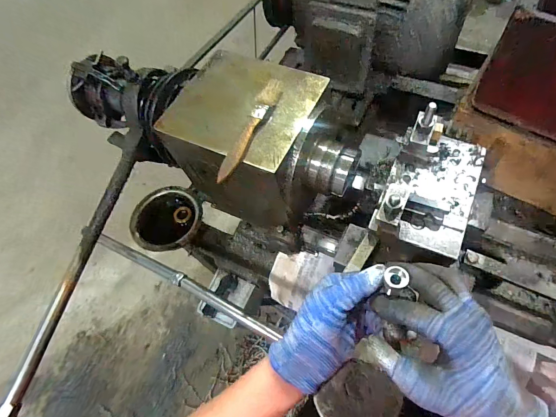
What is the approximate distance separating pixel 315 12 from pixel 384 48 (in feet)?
0.444

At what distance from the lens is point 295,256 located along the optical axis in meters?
0.592

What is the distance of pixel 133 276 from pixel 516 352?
1.438 meters

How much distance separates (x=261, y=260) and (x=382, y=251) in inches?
11.26

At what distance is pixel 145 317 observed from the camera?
1421 millimetres

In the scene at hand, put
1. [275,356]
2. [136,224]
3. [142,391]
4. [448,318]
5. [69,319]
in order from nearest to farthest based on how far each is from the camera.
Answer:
[448,318]
[275,356]
[136,224]
[142,391]
[69,319]

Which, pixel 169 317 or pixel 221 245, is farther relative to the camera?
pixel 169 317

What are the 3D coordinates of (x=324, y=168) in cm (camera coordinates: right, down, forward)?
(6.0, -5.0, 40.4)

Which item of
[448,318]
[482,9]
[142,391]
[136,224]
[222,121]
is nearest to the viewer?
[448,318]

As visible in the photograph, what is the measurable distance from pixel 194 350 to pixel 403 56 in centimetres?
125.0

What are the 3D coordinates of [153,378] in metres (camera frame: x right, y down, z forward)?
(-0.462, 0.639, 1.271)

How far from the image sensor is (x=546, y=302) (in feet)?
1.357

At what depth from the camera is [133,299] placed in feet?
4.762

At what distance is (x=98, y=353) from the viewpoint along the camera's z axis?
1360 millimetres

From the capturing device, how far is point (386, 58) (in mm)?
563

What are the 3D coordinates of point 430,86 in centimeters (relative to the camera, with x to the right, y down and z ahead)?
(37.0, -29.6, 75.8)

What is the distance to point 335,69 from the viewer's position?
1.853ft

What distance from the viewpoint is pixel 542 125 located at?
1.505 ft

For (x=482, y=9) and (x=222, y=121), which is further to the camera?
(x=482, y=9)

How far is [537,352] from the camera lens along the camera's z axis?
17.68 inches

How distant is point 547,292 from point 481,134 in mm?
273

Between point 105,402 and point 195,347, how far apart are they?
0.375m

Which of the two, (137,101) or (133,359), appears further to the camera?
(133,359)
